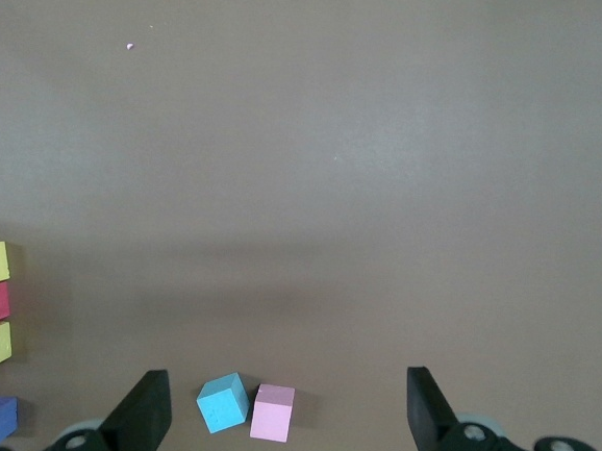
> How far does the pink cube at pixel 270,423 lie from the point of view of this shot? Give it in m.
Estimated at 0.630 m.
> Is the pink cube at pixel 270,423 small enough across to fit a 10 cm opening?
Yes.
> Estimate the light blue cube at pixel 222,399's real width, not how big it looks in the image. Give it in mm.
Probably around 73 mm.
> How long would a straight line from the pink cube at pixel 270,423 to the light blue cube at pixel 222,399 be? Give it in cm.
Straight line: 8.4 cm.
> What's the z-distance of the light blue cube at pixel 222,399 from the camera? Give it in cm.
Roughly 62.5 cm from the viewpoint.
